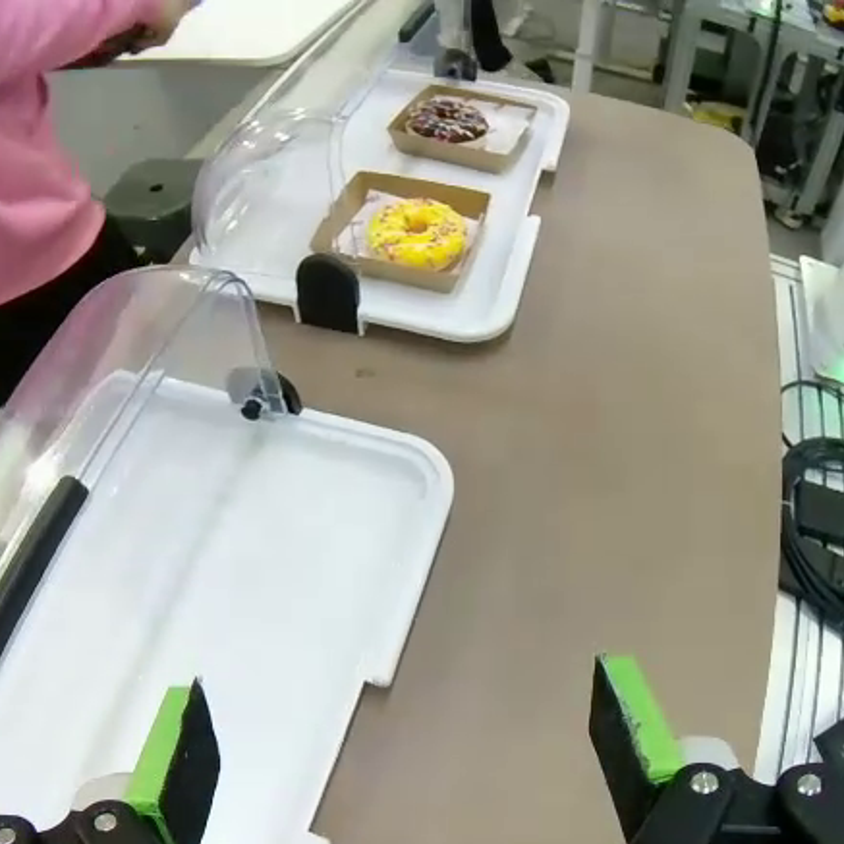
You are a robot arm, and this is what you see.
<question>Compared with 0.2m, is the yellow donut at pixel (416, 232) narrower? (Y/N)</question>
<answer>Y</answer>
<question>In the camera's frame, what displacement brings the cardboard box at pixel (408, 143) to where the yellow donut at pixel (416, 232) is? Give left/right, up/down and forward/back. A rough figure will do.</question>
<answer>0.00m to the right / 0.14m down / 0.09m back</answer>
